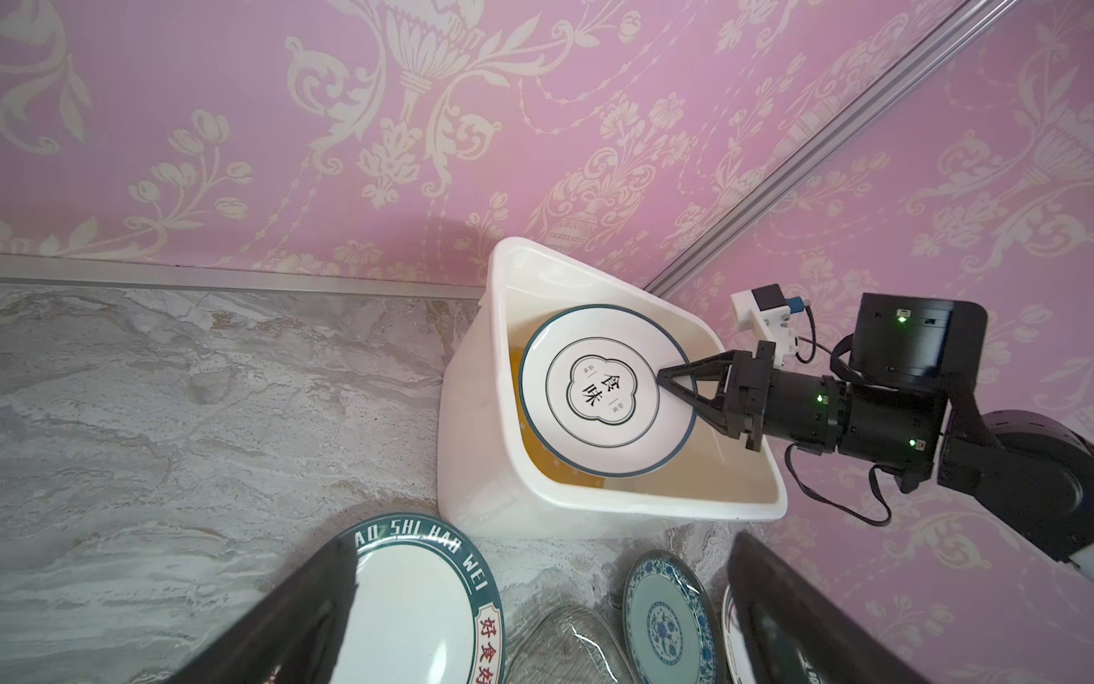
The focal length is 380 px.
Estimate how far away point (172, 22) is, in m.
0.238
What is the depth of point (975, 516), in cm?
50.8
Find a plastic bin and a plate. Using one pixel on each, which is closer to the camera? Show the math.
Plastic bin: at (719, 480), depth ≈ 43.9 cm
Plate: at (613, 426), depth ≈ 37.9 cm
Comparison: 37.9 < 43.9
Answer: plate
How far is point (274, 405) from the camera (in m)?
0.338
